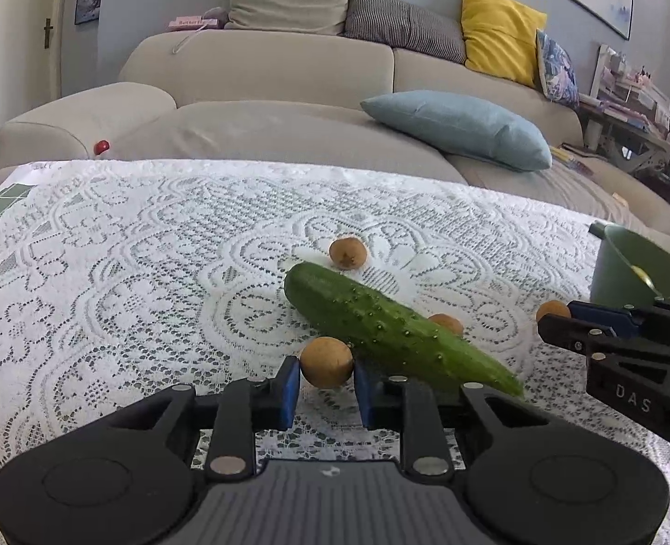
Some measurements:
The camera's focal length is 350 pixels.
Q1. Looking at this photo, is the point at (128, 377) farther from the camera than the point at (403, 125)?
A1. no

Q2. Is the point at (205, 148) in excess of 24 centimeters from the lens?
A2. yes

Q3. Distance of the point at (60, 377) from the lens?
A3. 14.3 centimeters

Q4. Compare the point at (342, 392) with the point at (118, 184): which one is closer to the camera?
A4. the point at (342, 392)

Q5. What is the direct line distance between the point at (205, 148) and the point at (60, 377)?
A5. 47.1 centimeters

